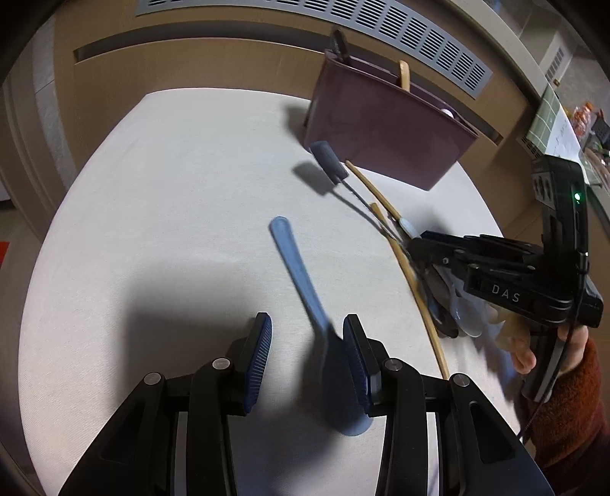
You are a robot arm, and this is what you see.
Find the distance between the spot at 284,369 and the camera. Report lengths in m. Looks like 0.123 m.
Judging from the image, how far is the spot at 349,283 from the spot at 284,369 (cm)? It comes to 7.5 cm.
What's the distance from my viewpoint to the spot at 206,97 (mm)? Looks like 252 mm.
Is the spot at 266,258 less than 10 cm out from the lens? nope
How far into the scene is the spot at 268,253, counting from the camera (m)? 0.159 m, roughly.
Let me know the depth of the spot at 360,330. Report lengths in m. About 0.103 m.
